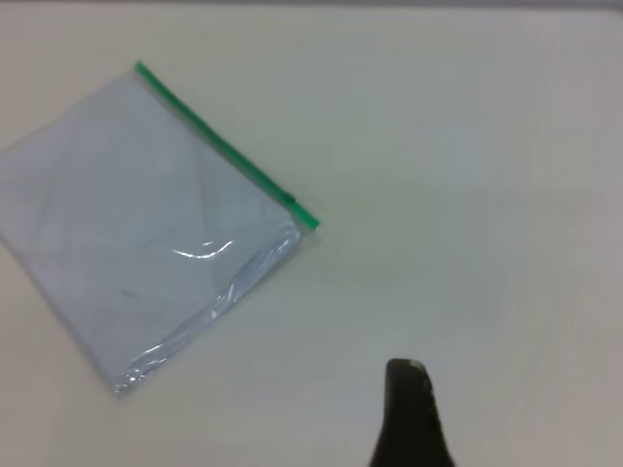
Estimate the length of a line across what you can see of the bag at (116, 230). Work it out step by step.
True size ≈ 23.1 cm
Edge pixels: (42, 291), (225, 142)
Apparent size = √((225 - 42)² + (291 - 142)²) = 236 px
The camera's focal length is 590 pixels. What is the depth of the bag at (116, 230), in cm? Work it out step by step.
Depth = focal length · true size / apparent size = 590 · 23.1 / 236 = 57.8 cm
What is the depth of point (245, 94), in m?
0.654
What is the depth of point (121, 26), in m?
0.722
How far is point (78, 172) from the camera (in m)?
0.623
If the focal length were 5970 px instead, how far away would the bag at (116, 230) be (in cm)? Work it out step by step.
Depth = focal length · true size / apparent size = 5970 · 23.1 / 236 = 584.4 cm
